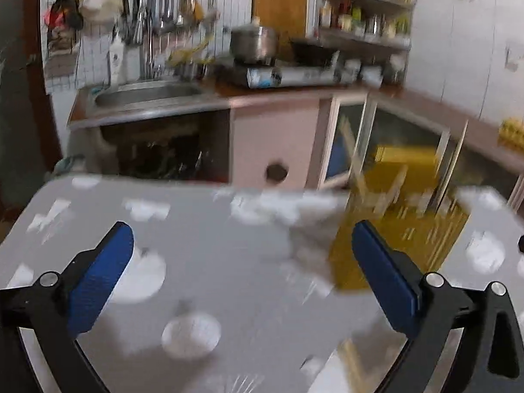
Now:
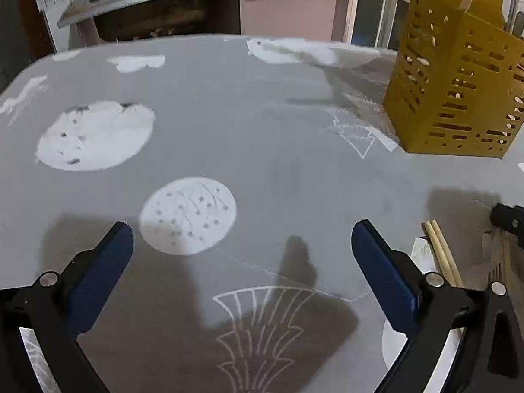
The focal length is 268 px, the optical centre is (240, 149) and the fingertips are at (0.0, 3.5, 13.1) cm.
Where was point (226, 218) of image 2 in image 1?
[214, 338]
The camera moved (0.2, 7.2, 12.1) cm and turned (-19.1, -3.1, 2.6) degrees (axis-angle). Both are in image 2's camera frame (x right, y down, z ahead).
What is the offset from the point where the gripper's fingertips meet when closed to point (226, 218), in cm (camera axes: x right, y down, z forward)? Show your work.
Same point in image 1: (214, 338)
Lens distortion: too large to triangulate
Estimated depth ≈ 16.0 cm
Right of the camera = (x − centre x) × depth ÷ focal length = (226 − 240) × 16.0 ÷ 268 = -0.8 cm
Down from the camera = (y − centre y) × depth ÷ focal length = (218 − 149) × 16.0 ÷ 268 = 4.1 cm
Offset = (right, down, depth) − fingertips = (-0.8, 4.1, 16.0) − (0.0, 3.5, 13.1) = (-0.8, 0.6, 2.9) cm
Is that point where the fingertips would close? no
